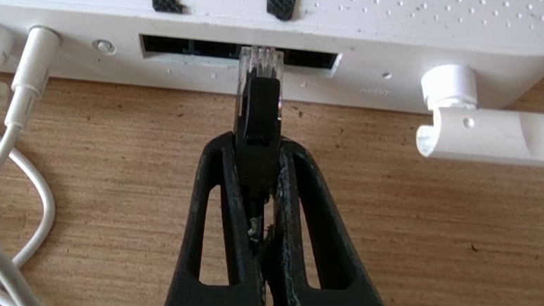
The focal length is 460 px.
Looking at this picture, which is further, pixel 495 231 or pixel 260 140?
pixel 495 231

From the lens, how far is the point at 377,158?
15.5 centimetres

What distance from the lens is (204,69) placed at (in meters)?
0.146

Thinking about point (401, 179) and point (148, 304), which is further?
point (401, 179)

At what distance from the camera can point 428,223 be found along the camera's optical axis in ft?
0.479

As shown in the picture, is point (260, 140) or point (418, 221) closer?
point (260, 140)

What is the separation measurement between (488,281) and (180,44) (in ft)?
0.391

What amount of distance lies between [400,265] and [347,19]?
0.075 meters

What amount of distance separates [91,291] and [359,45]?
10.6 centimetres

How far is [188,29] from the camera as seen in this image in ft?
0.424

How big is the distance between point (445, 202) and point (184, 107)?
0.300 feet

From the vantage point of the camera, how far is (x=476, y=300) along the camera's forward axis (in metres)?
0.137

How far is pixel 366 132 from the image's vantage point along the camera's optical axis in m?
0.159

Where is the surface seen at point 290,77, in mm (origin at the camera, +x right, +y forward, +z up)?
(6, 148, 24)

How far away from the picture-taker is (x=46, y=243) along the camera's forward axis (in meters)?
0.128

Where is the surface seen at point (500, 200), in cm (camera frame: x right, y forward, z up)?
(7.3, 15.3, -1.6)

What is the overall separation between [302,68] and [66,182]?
0.085 meters

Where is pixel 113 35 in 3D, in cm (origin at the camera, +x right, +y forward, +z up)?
(-4.8, 13.2, 3.6)

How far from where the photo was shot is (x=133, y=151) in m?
0.144

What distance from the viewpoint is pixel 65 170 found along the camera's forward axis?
13.9 cm

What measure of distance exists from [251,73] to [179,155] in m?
0.040
